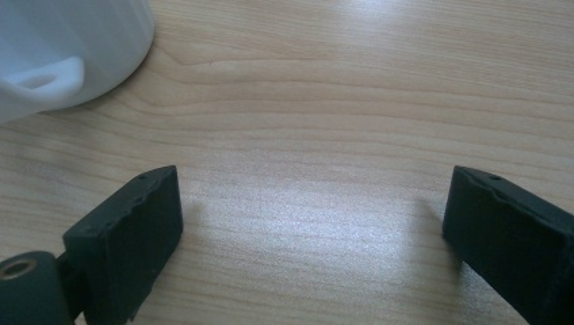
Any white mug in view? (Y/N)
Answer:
Y
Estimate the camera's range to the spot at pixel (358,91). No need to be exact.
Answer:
about 128 mm
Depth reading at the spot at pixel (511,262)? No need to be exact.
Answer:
about 65 mm
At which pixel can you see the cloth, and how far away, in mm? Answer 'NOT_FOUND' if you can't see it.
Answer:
NOT_FOUND
